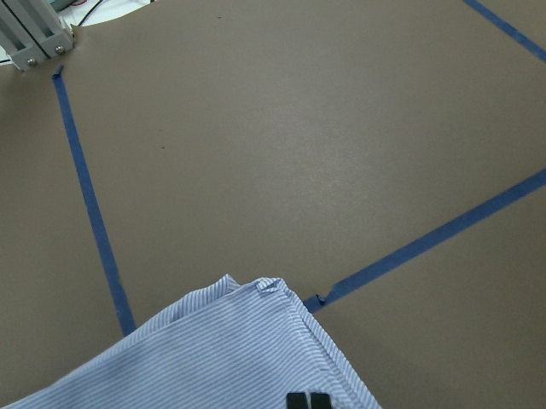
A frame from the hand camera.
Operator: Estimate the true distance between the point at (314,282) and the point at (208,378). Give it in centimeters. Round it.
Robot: Around 9 centimeters, point to point.
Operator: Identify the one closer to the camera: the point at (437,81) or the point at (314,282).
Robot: It's the point at (314,282).
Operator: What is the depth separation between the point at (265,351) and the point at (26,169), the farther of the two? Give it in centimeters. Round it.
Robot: 12 centimeters.
